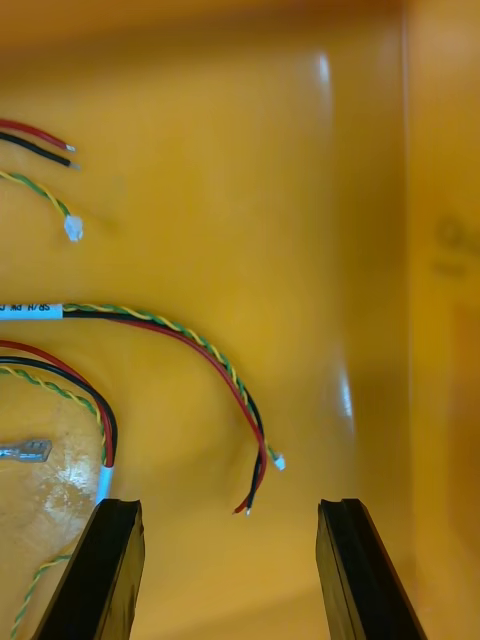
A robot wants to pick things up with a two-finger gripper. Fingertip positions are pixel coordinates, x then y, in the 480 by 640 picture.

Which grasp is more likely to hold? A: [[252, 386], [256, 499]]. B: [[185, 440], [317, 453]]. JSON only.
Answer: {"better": "B", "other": "slips"}

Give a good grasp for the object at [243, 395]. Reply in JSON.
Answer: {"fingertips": [[214, 429], [282, 426]]}

